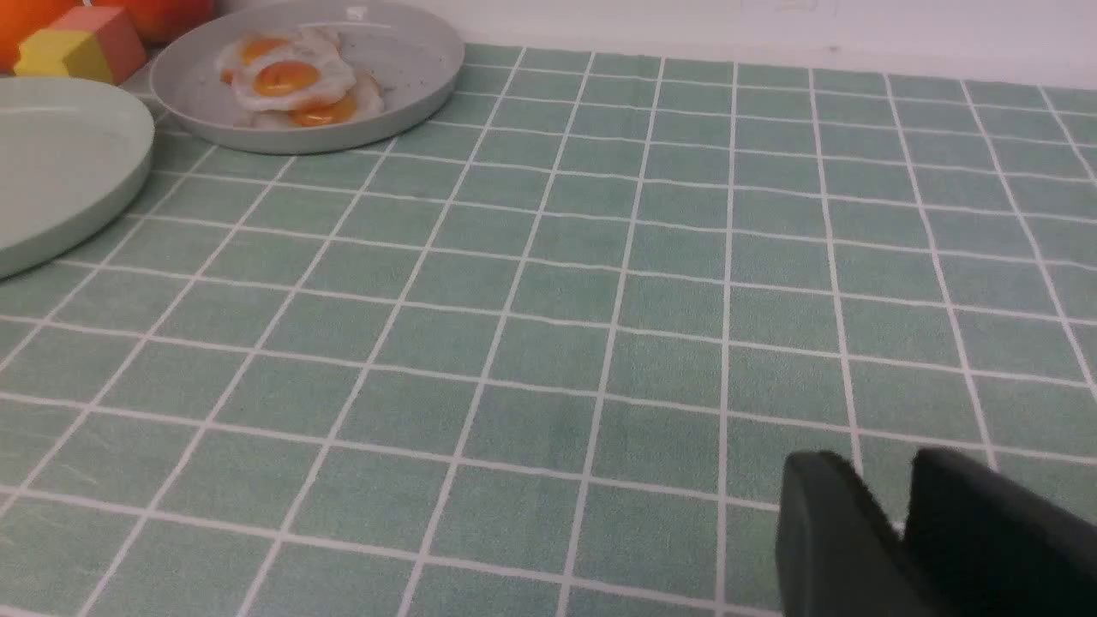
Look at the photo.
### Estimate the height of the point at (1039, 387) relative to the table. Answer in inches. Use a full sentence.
The point at (1039, 387) is 0.0 inches above the table.

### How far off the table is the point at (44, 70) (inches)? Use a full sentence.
Relative to the table, the height of the point at (44, 70) is 1.1 inches.

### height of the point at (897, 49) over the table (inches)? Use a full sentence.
The point at (897, 49) is 0.6 inches above the table.

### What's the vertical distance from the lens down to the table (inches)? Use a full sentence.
The lens's height over the table is 9.0 inches.

